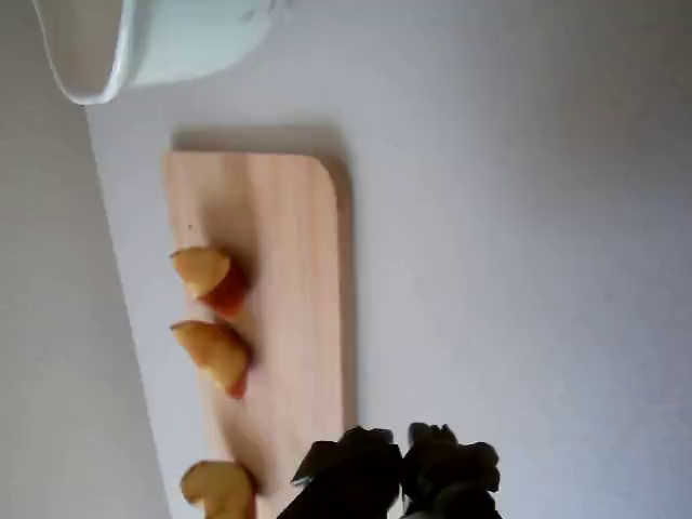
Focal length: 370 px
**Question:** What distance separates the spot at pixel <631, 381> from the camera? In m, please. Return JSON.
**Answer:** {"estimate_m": 0.09}

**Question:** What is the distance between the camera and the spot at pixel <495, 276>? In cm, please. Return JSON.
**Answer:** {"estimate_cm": 11}

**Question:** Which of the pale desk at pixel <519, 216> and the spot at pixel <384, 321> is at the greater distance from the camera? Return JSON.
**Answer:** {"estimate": "spot at pixel <384, 321>"}

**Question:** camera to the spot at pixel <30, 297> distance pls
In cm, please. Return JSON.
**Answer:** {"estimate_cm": 35}

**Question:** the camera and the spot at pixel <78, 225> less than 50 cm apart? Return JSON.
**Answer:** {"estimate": true}

